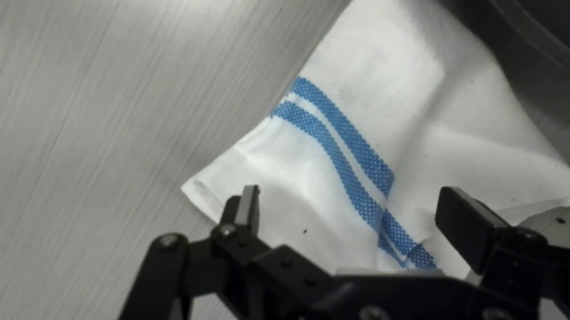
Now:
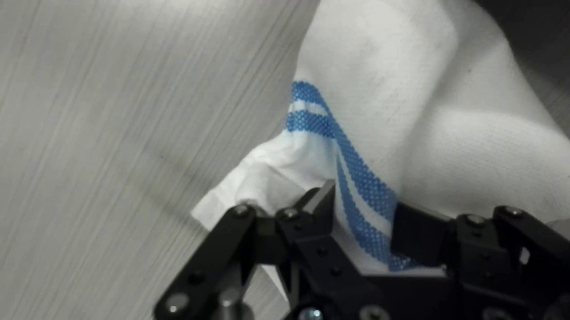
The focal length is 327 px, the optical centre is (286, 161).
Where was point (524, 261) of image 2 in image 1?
on the gripper
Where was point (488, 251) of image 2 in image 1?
on the gripper
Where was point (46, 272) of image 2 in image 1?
[93, 268]
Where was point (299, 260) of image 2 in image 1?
on the gripper
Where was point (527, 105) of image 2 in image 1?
[520, 131]
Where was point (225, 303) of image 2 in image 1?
on the gripper
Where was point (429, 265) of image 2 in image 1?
on the gripper
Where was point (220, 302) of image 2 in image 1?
on the gripper
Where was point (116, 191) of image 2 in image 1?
[160, 197]
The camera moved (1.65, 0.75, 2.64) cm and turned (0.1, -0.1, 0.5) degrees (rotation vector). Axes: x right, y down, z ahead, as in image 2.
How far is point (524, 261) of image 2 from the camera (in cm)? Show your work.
Same point in image 1: it moves with the camera, so can't triangulate
Depth ~ 10.5 cm
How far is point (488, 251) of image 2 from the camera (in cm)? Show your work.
Same point in image 1: it moves with the camera, so can't triangulate
Depth ~ 10.2 cm
